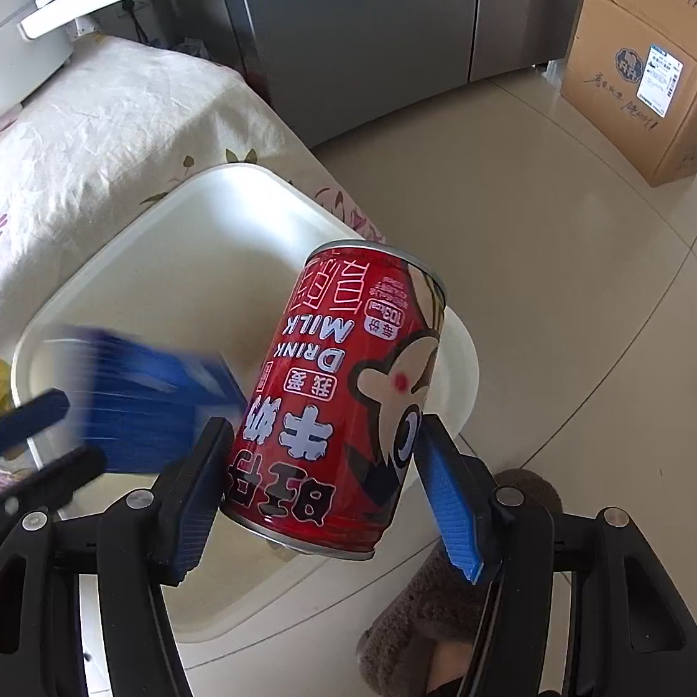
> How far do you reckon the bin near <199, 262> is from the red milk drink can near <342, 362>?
Roughly 0.213 metres in a straight line.
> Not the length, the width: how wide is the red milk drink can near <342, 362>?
Approximately 0.047 metres.
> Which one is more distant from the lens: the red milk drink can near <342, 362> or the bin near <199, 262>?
Farther: the bin
